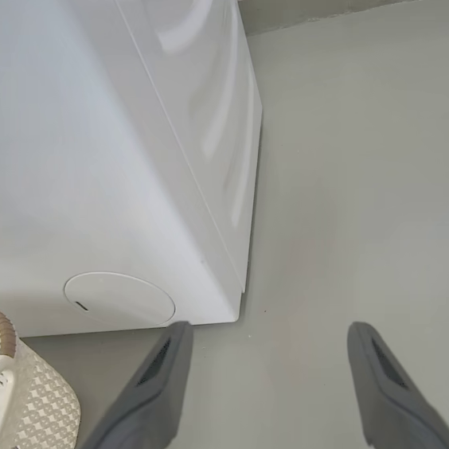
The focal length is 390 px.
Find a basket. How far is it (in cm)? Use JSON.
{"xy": [51, 398], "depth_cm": 35.0}
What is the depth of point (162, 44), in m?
0.269
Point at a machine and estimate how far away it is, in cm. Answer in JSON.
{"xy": [26, 142], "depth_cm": 23.0}
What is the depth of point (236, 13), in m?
0.500
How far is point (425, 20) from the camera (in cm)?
68.3
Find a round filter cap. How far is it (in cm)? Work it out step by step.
Location: (118, 297)
Edges: (69, 301), (173, 301)
Apparent size = 173 - 69 = 104 px
Real size ≈ 10.7 cm
Distance from the camera = focal length * real size / apparent size = 390 * 10.7 / 104 = 40.1 cm
